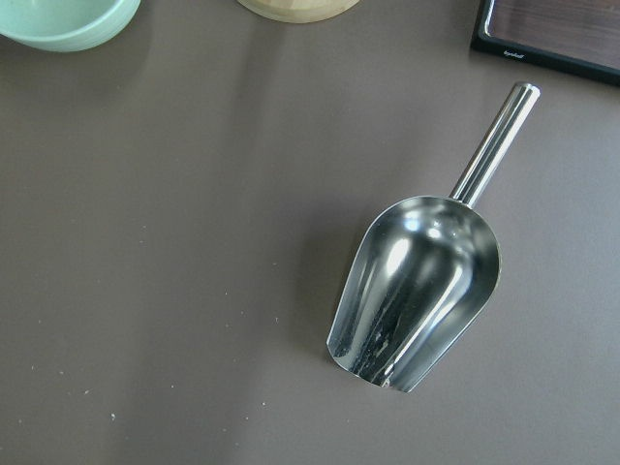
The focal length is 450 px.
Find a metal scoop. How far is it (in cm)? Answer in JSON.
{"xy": [424, 273], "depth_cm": 32.4}
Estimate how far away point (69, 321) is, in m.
0.340
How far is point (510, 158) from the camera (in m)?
0.356
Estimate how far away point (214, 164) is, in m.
0.353
